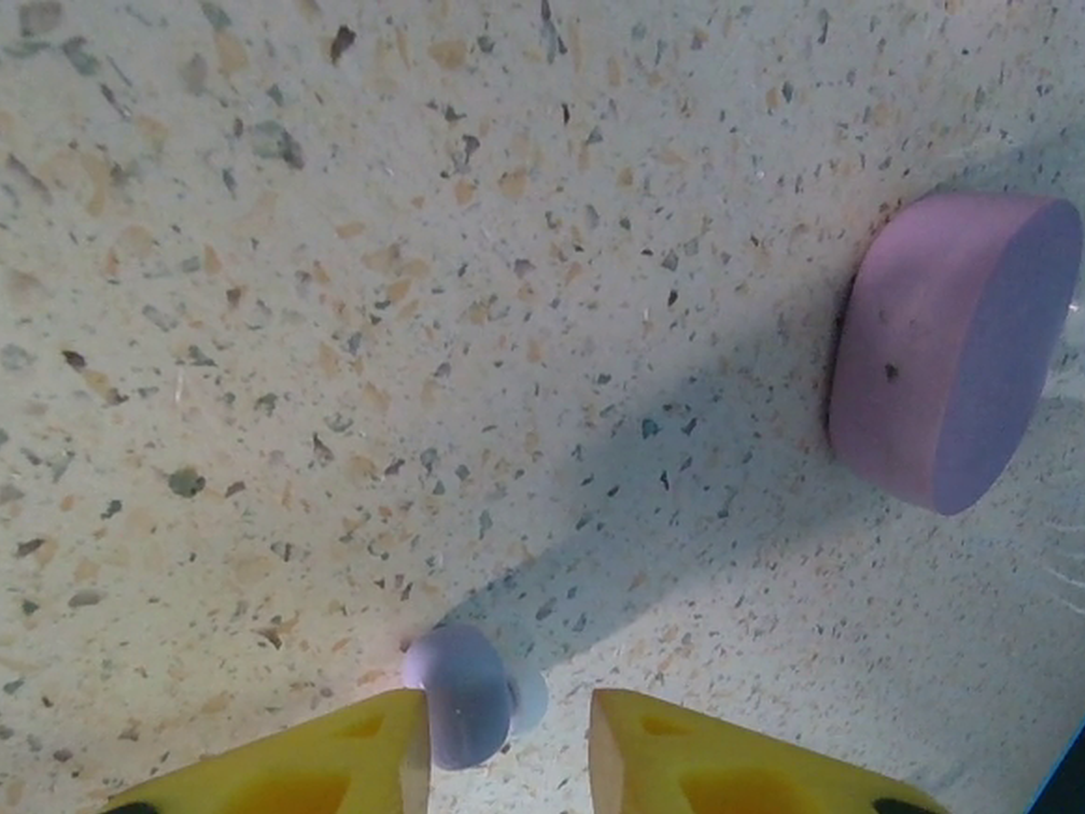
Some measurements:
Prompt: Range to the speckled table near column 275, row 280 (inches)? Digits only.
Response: 3.0

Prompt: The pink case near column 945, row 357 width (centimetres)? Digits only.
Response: 4.0

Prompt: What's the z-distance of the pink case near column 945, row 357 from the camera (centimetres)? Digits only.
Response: 12.0

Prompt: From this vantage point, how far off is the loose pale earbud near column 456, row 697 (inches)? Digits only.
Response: 3.9

